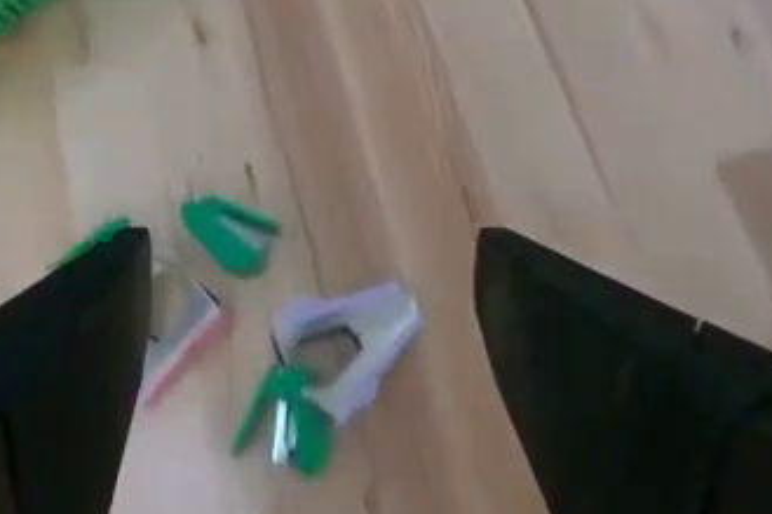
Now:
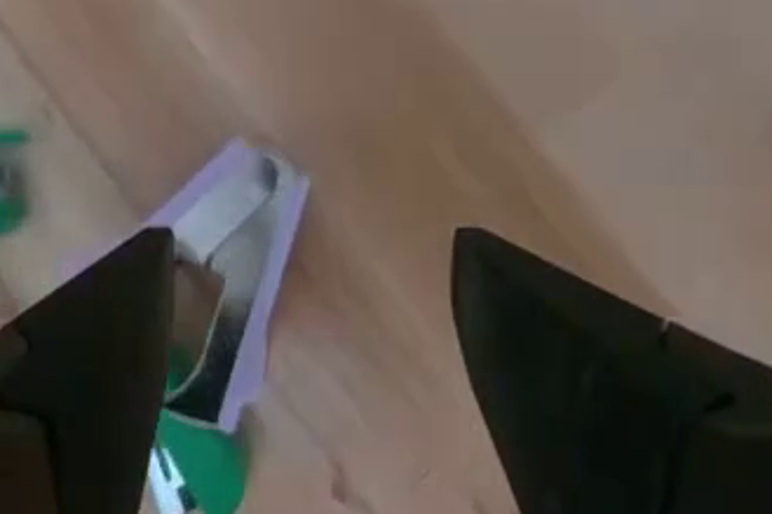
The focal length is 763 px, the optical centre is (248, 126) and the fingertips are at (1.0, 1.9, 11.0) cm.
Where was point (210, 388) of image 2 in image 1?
[334, 394]
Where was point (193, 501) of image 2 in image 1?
[294, 457]
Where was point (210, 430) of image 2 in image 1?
[326, 414]
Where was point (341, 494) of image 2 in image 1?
[368, 502]
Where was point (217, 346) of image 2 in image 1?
[347, 377]
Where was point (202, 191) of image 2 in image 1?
[365, 300]
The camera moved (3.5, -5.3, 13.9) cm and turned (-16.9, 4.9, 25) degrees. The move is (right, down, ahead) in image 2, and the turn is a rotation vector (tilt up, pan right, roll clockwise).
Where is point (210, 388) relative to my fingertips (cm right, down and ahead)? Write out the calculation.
Same point in image 1: (334, 394)
Lens distortion: small
With the camera's turn undone = (334, 394) rotated by (16.9, -4.9, -25) degrees = (319, 121)
Parallax in y = 121 - 388 = -267 px
Pixels from centre = 121 - 126 = -5 px
Depth = (focal length × move down - pixels from centre × move ahead) / parallax = (763 × (-5.3) - (-5) × 13.9) / (-267) = (-4043.9 - (-69.5)) / (-267) = -3974.4 / (-267) = 14.9 cm
Right of the camera = (x - centre x) × depth / focal length = (210 - 248) × 14.9 / 763 = -0.7 cm
Down from the camera = (y - centre y) × depth / focal length = (388 - 126) × 14.9 / 763 = 5.1 cm
From the fingertips = (right, down, depth) - fingertips = (-0.7, 5.1, 14.9) - (1.0, 1.9, 11.0) = (-1.7, 3.2, 3.9) cm
Is that point where the fingertips would close? no
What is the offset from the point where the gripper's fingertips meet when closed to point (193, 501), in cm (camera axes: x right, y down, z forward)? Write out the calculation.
Same point in image 1: (294, 457)
Lens distortion: small
With the camera's turn undone = (294, 457) rotated by (16.9, -4.9, -25) degrees = (308, 187)
Parallax in y = 187 - 501 = -314 px
Pixels from centre = 187 - 126 = 61 px
Depth = (focal length × move down - pixels from centre × move ahead) / parallax = (763 × (-5.3) - 61 × 13.9) / (-314) = (-4043.9 - 847.9) / (-314) = -4891.8 / (-314) = 15.6 cm
Right of the camera = (x - centre x) × depth / focal length = (193 - 248) × 15.6 / 763 = -1.1 cm
Down from the camera = (y - centre y) × depth / focal length = (501 - 126) × 15.6 / 763 = 7.7 cm
From the fingertips = (right, down, depth) - fingertips = (-1.1, 7.7, 15.6) - (1.0, 1.9, 11.0) = (-2.1, 5.8, 4.6) cm
Is that point where the fingertips would close? no
